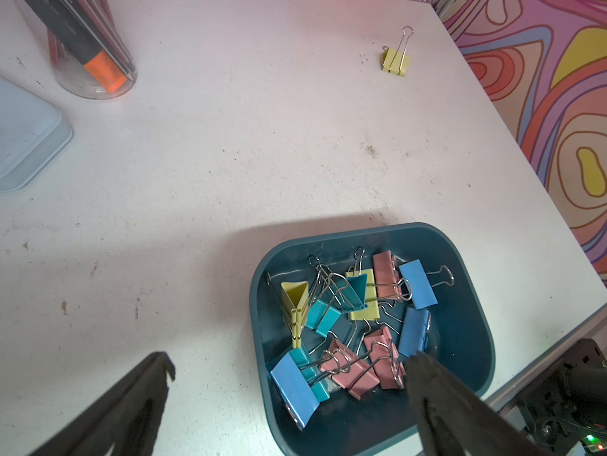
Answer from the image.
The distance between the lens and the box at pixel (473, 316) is 29.4 centimetres.
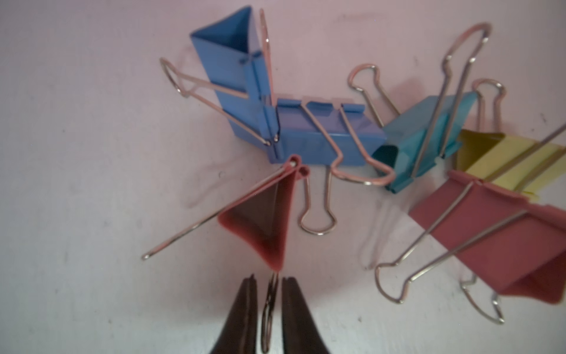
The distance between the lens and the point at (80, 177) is 10.5 centimetres.
